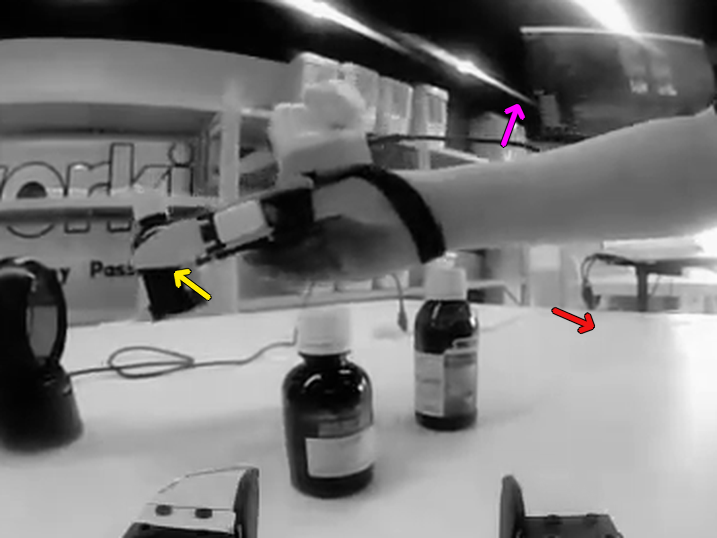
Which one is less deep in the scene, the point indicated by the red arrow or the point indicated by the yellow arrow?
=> point indicated by the yellow arrow
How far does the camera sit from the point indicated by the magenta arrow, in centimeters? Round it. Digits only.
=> 388
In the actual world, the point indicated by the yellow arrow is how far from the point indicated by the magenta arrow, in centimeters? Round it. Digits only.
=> 439
